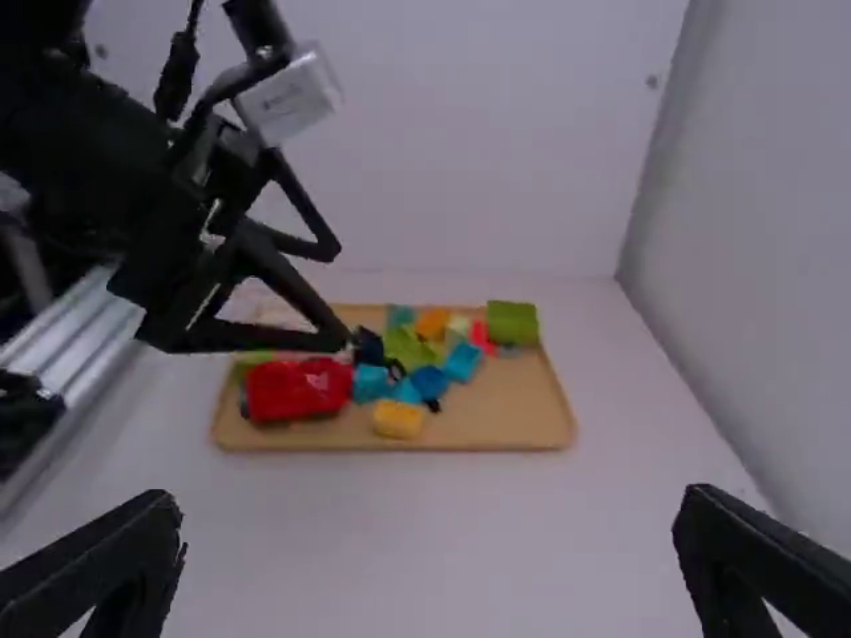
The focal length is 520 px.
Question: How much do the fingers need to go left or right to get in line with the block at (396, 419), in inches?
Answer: 1.3 in left.

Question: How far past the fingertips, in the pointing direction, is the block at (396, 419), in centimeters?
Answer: About 35.9 cm.

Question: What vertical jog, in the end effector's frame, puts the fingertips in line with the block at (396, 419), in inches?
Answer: 9.5 in down.

